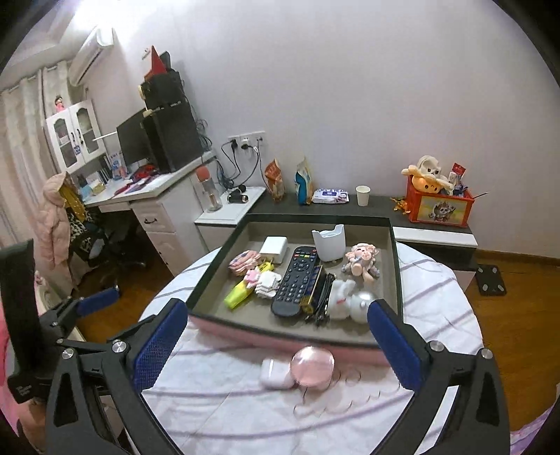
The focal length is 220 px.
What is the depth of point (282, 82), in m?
0.881
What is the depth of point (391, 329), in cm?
7.9
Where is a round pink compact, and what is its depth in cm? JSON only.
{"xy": [313, 365], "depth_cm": 19.4}
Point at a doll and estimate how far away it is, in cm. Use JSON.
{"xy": [360, 260], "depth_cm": 29.1}
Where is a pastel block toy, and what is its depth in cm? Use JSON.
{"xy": [244, 260], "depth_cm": 35.3}
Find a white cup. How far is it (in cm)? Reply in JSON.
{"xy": [328, 244], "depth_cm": 33.9}
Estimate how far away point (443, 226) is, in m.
0.795
